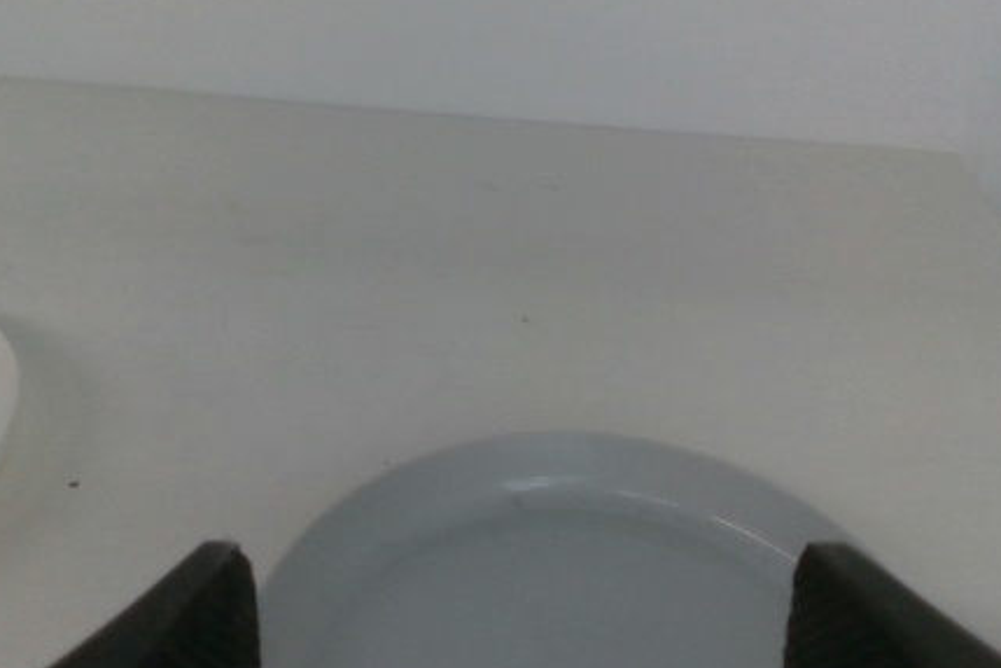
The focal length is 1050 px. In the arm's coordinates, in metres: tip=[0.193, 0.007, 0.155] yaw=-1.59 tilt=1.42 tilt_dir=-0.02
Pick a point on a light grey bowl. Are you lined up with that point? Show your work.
Light grey bowl: at (542, 589)
Spot straight below the gripper: below the image
Offset right in the image: about 0.014 m
Offset up in the image: about 0.147 m
Image right, in the arm's axes = (cos(yaw), sin(yaw)) = (cos(-1.59), sin(-1.59)) = (-0.019, -1.000)
Image up, in the arm's axes = (-sin(yaw), cos(yaw)) = (1.000, -0.019)
Move = offset right * image right + offset up * image up = 0.014 * (-0.019, -1.000) + 0.147 * (1.000, -0.019) = (0.147, -0.017) m
Target = tip + move = (0.193, 0.007) + (0.147, -0.017) = (0.340, -0.010) m
Distance to move = sqrt(0.147^2 + (-0.017)^2) = 0.148 m
Lined up (within 0.02 m)? 0.148 >= 0.02, so no
